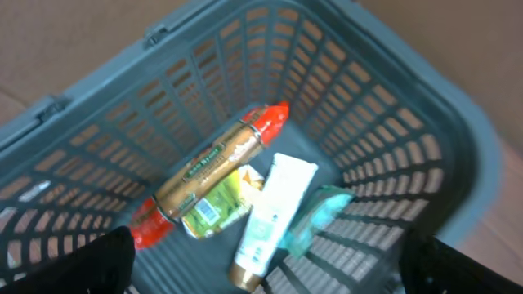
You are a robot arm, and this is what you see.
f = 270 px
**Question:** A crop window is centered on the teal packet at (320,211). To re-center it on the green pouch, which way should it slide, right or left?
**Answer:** left

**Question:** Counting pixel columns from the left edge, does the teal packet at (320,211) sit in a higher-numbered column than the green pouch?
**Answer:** yes

